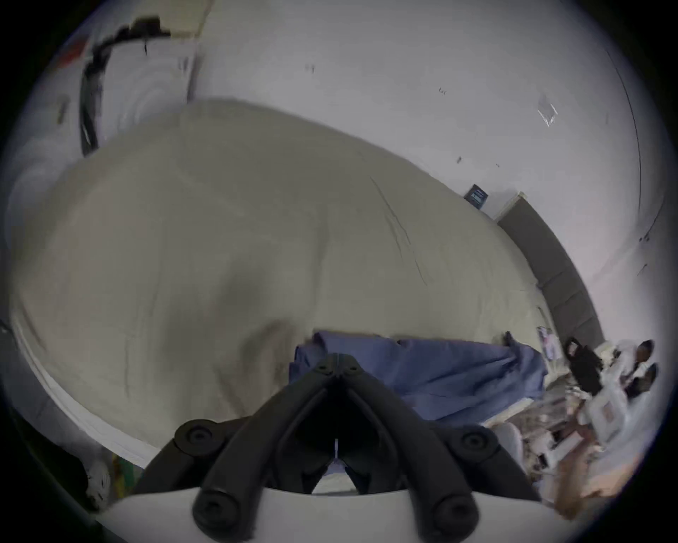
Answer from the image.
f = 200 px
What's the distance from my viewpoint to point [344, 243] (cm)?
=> From where the picture was taken, point [344, 243] is about 29.5 centimeters away.
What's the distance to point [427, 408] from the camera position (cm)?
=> The camera sees point [427, 408] at a depth of 18.9 centimeters.
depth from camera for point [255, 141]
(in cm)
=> From where the picture was taken, point [255, 141] is about 39.0 centimeters away.
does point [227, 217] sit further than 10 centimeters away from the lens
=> yes
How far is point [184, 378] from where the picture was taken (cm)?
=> By my estimate, point [184, 378] is 11.8 centimeters from the camera.
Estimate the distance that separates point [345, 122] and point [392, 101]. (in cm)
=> Taking depth into account, point [345, 122] and point [392, 101] are 27.2 centimeters apart.
